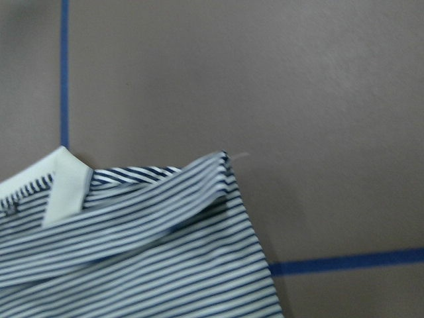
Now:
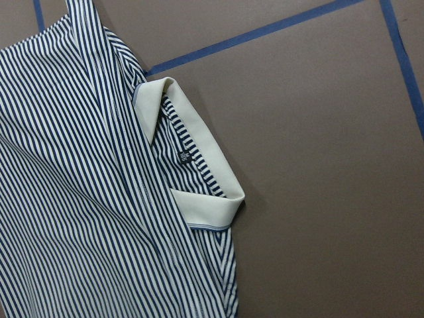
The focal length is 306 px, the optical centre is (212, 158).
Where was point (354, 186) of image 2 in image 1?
out of view
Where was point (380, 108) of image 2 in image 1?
out of view
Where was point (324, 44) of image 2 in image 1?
out of view
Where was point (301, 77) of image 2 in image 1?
out of view
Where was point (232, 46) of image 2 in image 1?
[348, 269]
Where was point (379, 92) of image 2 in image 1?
out of view
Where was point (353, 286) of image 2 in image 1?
out of view
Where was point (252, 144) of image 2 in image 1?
out of view
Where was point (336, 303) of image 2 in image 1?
out of view
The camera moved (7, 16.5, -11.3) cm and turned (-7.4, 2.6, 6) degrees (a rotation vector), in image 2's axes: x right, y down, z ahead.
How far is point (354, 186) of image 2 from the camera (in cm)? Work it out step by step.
Same point in image 1: out of view, so can't triangulate
Estimated depth ≈ 30.7 cm
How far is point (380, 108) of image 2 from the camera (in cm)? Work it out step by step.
Same point in image 1: out of view, so can't triangulate
Estimated depth ≈ 30.3 cm
